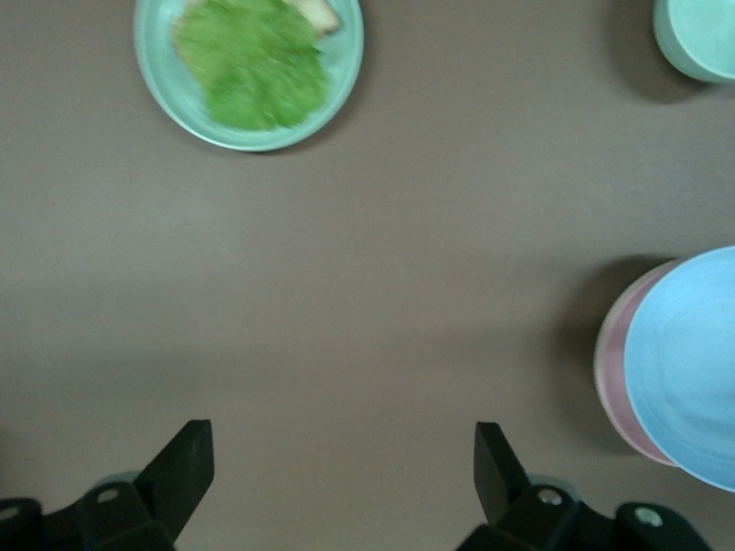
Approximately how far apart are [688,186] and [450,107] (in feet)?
0.779

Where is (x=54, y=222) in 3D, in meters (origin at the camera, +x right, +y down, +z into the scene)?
(-0.310, -0.057, 0.431)

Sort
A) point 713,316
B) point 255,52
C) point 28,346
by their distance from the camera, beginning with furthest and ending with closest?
point 28,346, point 713,316, point 255,52

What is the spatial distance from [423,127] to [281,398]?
298 millimetres

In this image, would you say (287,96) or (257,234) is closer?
(287,96)

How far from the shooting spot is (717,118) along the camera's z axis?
409 millimetres

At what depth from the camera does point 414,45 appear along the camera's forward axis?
40.7 cm

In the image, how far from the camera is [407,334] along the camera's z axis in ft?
1.441

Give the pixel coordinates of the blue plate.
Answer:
[689, 367]

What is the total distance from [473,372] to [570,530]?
1.164 ft

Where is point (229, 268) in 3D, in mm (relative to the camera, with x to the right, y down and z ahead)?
(-139, -12, 434)

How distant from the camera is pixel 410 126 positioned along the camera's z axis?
16.36 inches

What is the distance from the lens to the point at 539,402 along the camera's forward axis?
1.462 ft

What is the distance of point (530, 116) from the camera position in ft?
1.354

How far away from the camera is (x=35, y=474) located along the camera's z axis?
463 millimetres

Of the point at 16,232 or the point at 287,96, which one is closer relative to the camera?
the point at 287,96

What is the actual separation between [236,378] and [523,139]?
0.363 metres

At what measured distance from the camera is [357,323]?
17.26 inches
